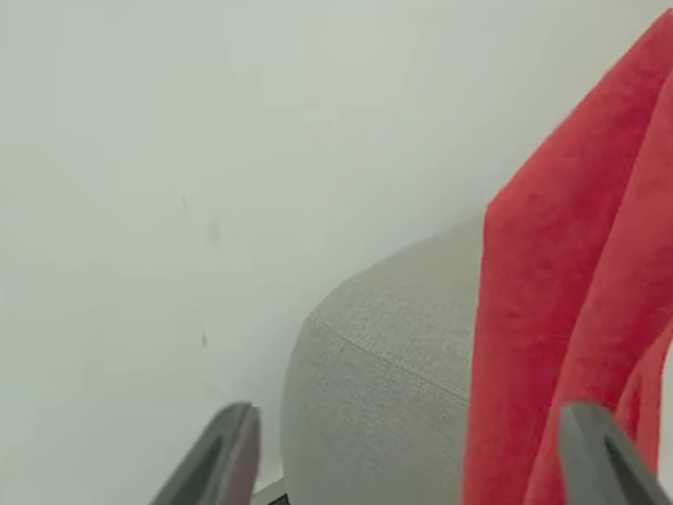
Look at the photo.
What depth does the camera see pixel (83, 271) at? Close to 60.8cm.
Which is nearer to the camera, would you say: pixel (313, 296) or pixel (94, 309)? The nearer one is pixel (94, 309).
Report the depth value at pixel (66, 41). 57.0cm, roughly.
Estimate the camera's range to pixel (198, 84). It's about 63.9cm away.
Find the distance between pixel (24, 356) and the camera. About 59.0cm from the camera.
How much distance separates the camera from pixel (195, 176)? Somewhere near 65.6cm.
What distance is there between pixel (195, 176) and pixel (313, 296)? Close to 17.7cm.
